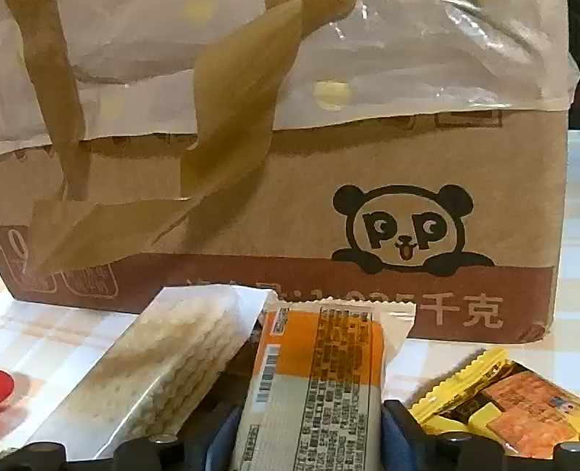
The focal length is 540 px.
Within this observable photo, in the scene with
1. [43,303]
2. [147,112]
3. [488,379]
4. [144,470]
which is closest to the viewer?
[144,470]

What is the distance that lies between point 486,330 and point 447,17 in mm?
111

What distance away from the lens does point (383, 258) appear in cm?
18.8

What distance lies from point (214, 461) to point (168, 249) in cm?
13.6

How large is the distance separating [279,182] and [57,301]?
16.2cm

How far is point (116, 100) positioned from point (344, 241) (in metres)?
0.097

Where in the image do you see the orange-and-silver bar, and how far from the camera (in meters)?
(312, 426), 0.115 meters

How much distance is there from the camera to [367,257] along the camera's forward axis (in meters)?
0.190

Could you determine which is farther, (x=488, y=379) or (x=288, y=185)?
(x=288, y=185)

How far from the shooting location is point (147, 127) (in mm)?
186

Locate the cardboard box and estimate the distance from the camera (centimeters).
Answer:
(298,208), 19.0 centimeters

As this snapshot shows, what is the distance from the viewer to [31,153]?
8.84 inches

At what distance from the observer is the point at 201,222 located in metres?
0.208

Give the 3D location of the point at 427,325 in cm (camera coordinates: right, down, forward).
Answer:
(5.1, 3.3, 19.5)

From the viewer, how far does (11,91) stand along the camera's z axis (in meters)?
0.209

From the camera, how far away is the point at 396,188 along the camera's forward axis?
0.172m

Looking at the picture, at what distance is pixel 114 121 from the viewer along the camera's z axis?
0.192 meters

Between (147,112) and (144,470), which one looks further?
(147,112)

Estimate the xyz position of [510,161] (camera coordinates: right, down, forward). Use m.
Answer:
(0.066, -0.023, 0.153)
